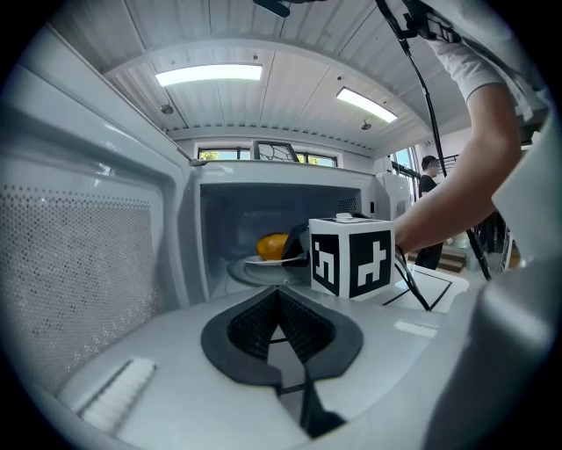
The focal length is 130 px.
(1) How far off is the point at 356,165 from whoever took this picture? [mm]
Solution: Approximately 3115 mm.
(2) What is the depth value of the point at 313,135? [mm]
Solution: Depth: 2796 mm.
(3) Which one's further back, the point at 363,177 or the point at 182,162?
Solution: The more distant is the point at 363,177.
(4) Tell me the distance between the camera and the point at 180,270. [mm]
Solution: The point at 180,270 sits about 125 mm away.
